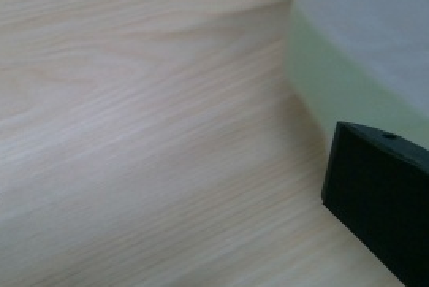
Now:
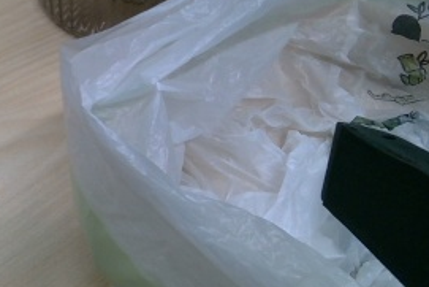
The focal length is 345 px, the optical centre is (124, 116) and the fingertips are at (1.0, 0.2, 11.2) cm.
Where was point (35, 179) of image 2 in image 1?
[211, 67]
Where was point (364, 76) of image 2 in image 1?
out of view
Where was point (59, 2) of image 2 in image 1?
out of view
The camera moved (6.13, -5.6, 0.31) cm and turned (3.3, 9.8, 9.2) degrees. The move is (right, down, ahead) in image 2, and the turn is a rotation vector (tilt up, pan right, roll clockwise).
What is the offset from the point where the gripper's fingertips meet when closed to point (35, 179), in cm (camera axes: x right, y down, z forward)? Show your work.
Same point in image 1: (211, 67)
Lens distortion: small
Corrected for the turn = (211, 67) rotated by (-3.3, -9.8, -9.2) degrees = (143, 80)
Shift in x = 143 - 35 = 108 px
Pixels from centre = 143 - 124 = 19 px
Depth = (focal length * move right - pixels from centre * move ahead) / shift = (345 * 6.13 - 19 * 0.31) / 108 = (2114.85 - 5.89) / 108 = 2108.96 / 108 = 19.5 cm
Right of the camera = (x - centre x) * depth / focal length = (35 - 124) * 19.5 / 345 = -5.0 cm
Down from the camera = (y - centre y) * depth / focal length = (179 - 116) * 19.5 / 345 = 3.6 cm
Offset = (right, down, depth) - fingertips = (-5.0, 3.6, 19.5) - (1.0, 0.2, 11.2) = (-6.0, 3.4, 8.3) cm
Would closing now pinch that exact spot? no
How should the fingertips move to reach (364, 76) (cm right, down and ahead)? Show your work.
Same point in image 1: out of view, so can't triangulate
Estimated depth ≈ 24.6 cm
Right of the camera ≈ 17.3 cm
Down from the camera ≈ -2.8 cm
Offset = (right, down, depth) - fingertips = (17.3, -2.8, 24.6) - (1.0, 0.2, 11.2) = (16.3, -3.0, 13.4) cm
Would closing now pinch that exact spot? no
